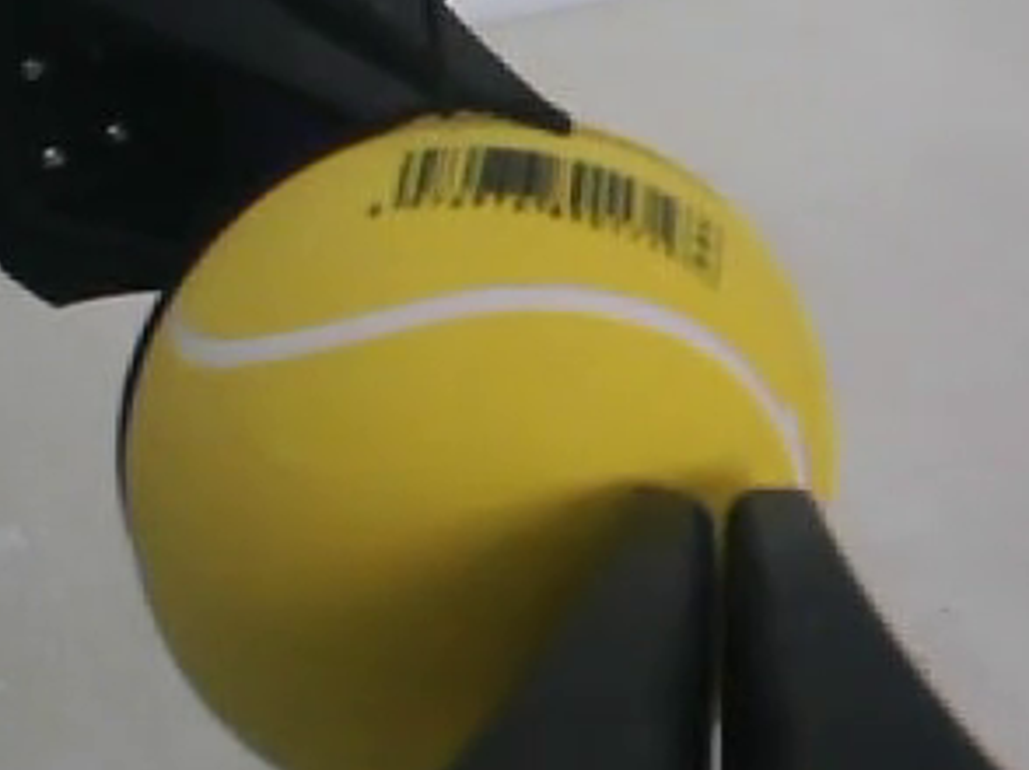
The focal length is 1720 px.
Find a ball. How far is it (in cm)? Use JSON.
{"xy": [428, 467], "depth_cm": 11.3}
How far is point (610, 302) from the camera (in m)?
0.120
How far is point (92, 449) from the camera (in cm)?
57.4
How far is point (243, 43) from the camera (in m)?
0.185
